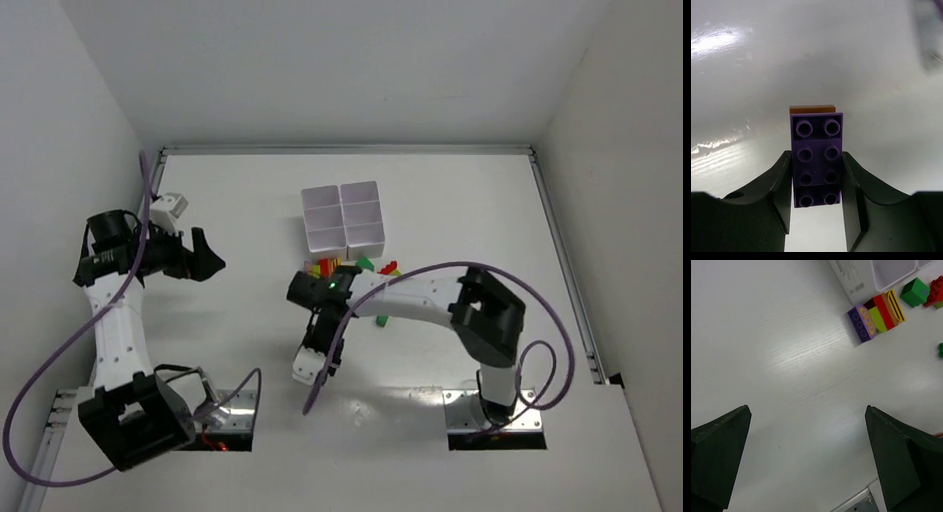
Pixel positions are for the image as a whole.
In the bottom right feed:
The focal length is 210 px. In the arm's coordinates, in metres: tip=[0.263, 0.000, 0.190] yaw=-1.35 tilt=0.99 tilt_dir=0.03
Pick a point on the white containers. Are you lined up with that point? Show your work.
White containers: at (855, 278)
Spot straight below the gripper: (779, 408)
Gap right in the picture ≈ 0.114 m
Gap up in the picture ≈ 0.206 m
Picture right, in the arm's axes = (cos(yaw), sin(yaw)) = (cos(-1.35), sin(-1.35)) = (0.219, -0.976)
Picture up, in the arm's axes = (-sin(yaw), cos(yaw)) = (0.976, 0.219)
Move = gap right × picture right + gap up × picture up = 0.114 × (0.219, -0.976) + 0.206 × (0.976, 0.219) = (0.226, -0.066) m
Goal = tip + move = (0.263, 0.000) + (0.226, -0.066) = (0.489, -0.066) m
Distance to move = √(0.226² + (-0.066)²) = 0.235 m
Lined up (within 0.02 m)? 0.235 ≥ 0.02, so no
